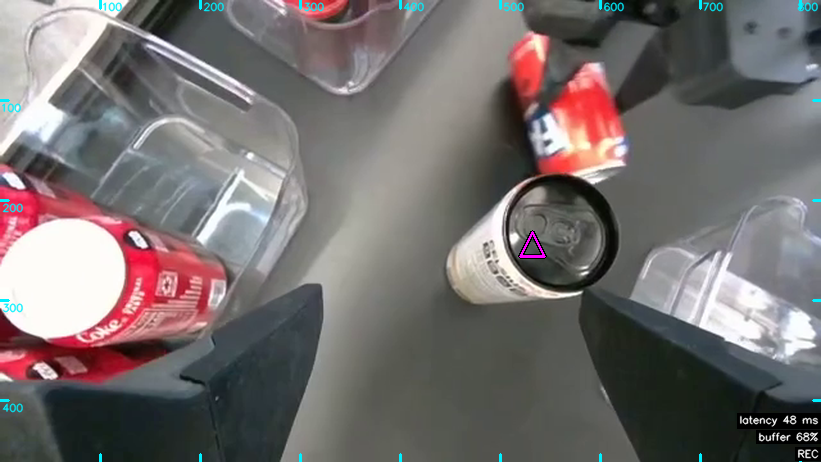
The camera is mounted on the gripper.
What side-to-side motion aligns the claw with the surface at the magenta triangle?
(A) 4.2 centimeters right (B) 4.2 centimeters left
(A) 4.2 centimeters right
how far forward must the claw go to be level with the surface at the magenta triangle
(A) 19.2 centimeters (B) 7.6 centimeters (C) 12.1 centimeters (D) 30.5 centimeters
(B) 7.6 centimeters
